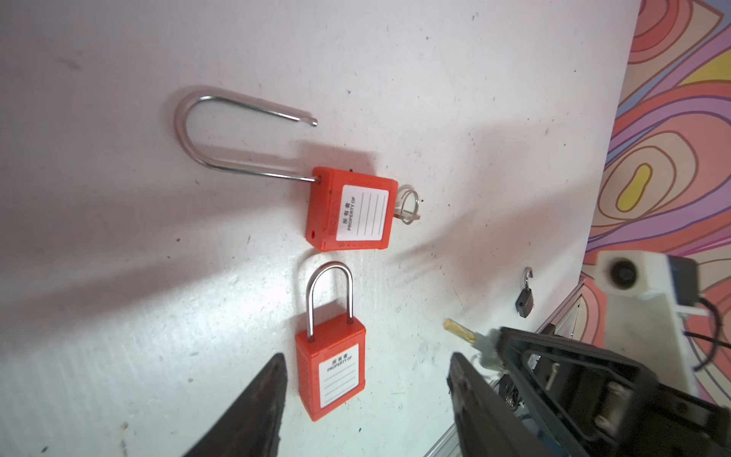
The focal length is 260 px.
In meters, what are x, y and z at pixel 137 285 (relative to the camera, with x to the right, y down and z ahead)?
(-0.092, 0.022, 0.101)

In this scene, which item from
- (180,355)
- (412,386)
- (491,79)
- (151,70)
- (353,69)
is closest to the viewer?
(151,70)

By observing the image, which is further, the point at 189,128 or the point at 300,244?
the point at 300,244

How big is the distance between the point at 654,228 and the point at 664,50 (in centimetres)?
30.9

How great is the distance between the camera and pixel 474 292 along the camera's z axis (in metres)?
0.281

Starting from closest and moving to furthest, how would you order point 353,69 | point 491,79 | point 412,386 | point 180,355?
point 180,355 → point 353,69 → point 491,79 → point 412,386

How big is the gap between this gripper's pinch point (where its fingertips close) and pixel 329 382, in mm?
68

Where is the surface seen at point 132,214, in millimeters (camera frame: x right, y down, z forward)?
(-89, -4, 96)

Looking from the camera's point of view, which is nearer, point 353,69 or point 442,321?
point 353,69

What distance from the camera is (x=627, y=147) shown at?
20.47 inches

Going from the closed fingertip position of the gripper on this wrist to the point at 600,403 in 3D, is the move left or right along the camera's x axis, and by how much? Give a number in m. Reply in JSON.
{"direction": "right", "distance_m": 0.144}

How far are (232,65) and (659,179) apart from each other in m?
0.734

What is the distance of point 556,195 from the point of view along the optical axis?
1.225 ft

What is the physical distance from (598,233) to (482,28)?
0.609 metres

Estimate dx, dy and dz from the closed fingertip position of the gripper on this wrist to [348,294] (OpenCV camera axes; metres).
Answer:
(-0.011, -0.011, 0.063)

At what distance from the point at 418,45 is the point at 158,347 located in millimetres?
206

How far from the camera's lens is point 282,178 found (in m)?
0.118

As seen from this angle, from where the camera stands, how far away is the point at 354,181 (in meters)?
0.129

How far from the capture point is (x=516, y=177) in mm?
283

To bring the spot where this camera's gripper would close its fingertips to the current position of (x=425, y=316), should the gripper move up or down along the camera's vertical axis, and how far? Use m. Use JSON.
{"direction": "down", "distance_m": 0.027}

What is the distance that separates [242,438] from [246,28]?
134 millimetres

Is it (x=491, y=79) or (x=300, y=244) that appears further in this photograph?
(x=491, y=79)

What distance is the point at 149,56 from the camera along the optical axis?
90 mm

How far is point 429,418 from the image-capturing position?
10.98 inches

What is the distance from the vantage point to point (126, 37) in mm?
86

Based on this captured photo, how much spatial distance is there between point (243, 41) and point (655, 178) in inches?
28.71

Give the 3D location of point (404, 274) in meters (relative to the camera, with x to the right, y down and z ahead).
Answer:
(0.029, 0.036, 0.201)
